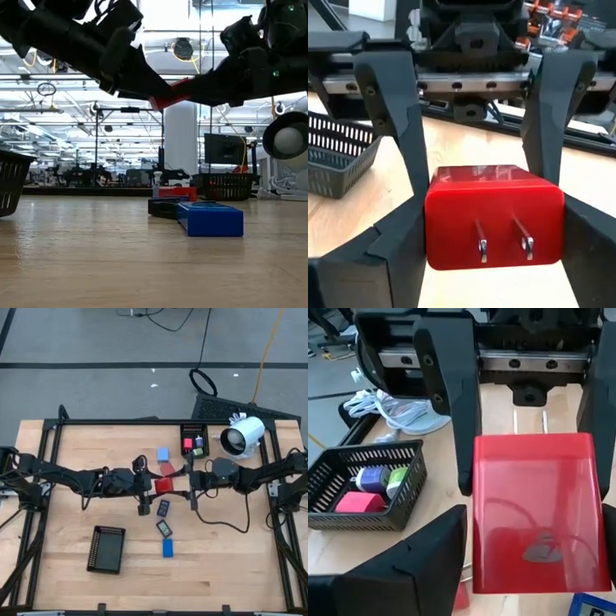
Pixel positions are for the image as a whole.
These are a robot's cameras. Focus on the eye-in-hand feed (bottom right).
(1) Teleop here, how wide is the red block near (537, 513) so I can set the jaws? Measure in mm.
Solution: Around 45mm
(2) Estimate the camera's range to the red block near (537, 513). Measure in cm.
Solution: Around 9.6cm
